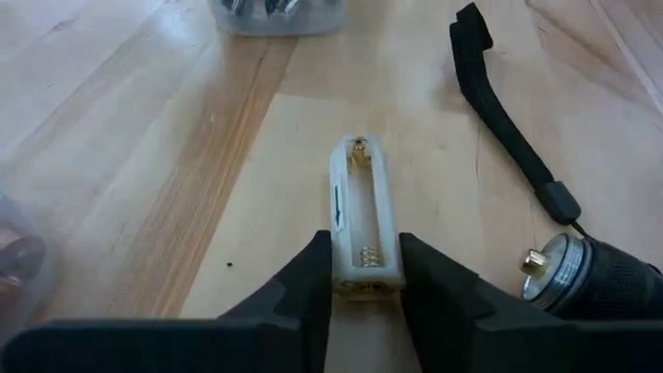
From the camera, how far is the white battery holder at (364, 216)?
approx. 10.5 cm
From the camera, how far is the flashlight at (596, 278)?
approx. 9.0 cm
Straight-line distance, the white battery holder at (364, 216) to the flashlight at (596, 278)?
approx. 6.6 cm
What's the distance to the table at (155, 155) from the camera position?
approx. 13.2 cm
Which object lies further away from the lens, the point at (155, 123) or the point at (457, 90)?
the point at (457, 90)
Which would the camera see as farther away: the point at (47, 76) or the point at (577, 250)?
the point at (47, 76)
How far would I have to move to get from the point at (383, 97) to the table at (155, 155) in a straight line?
approx. 10.3 cm
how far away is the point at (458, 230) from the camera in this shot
approx. 11.9 cm
